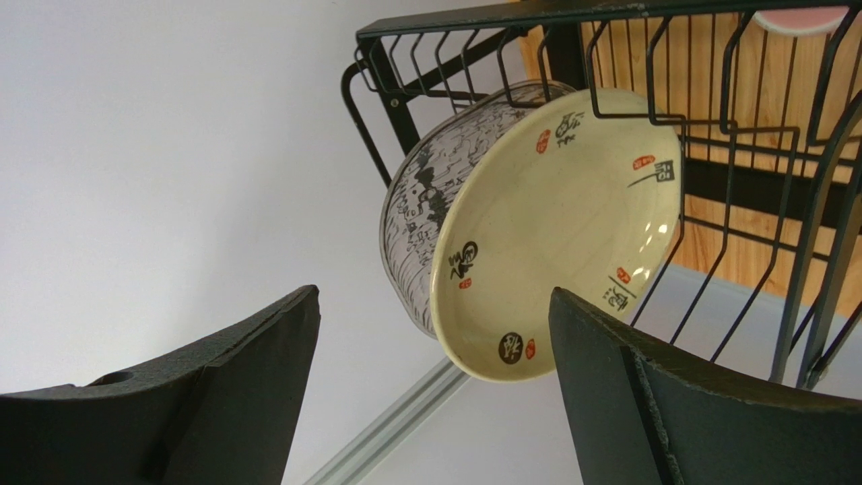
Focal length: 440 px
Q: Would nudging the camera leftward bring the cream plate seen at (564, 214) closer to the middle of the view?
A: No.
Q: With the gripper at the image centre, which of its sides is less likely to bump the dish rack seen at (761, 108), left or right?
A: Left.
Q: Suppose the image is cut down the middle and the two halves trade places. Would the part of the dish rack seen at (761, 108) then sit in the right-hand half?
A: No.
